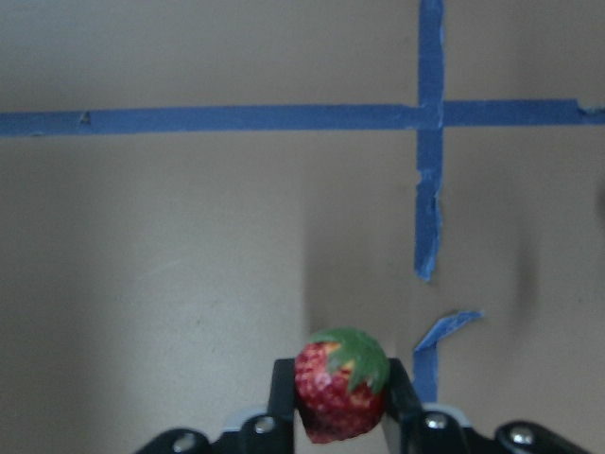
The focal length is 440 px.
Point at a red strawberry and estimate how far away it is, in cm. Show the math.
Pixel: (341, 369)
Endpoints: (295, 385), (384, 385)
Apparent span = 384 − 295 = 89 px
Actual span ≈ 2.8 cm
Depth = focal length × actual span ÷ apparent span = 440 × 2.8 ÷ 89 = 13.8 cm
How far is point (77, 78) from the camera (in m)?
0.177
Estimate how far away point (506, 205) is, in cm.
16.8
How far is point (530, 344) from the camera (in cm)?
17.1
